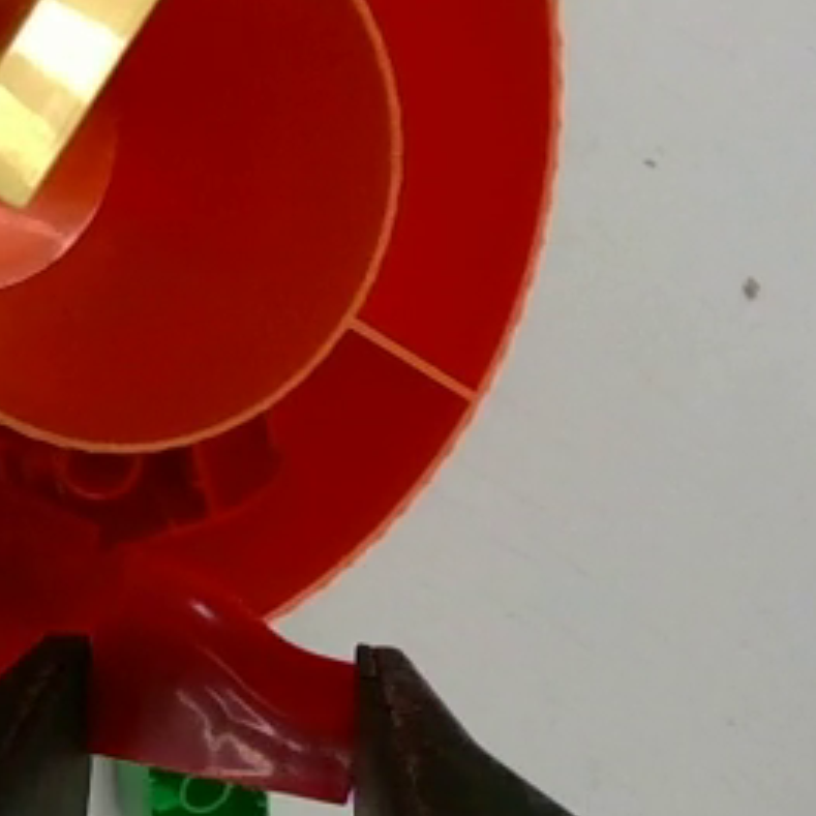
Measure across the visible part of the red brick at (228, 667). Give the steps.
True size ≈ 2.0 cm
Opposite edges: (207, 776), (240, 608)
Apparent size = √((240 - 207)² + (776 - 608)²) = 171 px
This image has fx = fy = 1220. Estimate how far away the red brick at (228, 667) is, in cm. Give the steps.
Distance = focal length × true size / apparent size = 1220 × 2.0 / 171 = 14.3 cm
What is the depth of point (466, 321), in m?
0.192
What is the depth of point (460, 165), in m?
0.191
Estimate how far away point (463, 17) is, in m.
0.182
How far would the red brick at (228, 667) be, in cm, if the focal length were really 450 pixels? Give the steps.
Distance = focal length × true size / apparent size = 450 × 2.0 / 171 = 5.3 cm
